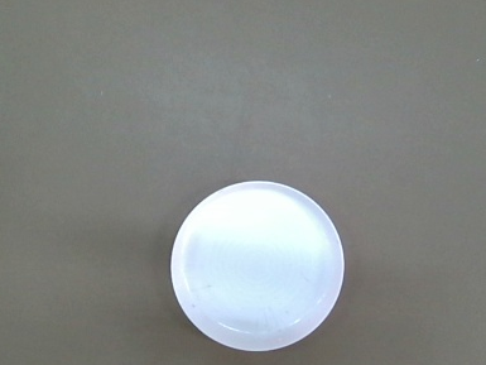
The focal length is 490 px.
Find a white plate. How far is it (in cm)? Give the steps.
Position in the image: (256, 253)
Edge pixels: (172, 266), (342, 266)
Apparent size = 342 - 172 = 170 px
True size: about 18.5 cm
Distance from the camera = focal length * true size / apparent size = 490 * 18.5 / 170 = 53.3 cm
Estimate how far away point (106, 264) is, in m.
0.54
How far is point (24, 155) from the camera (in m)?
0.52
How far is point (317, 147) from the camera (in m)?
0.52
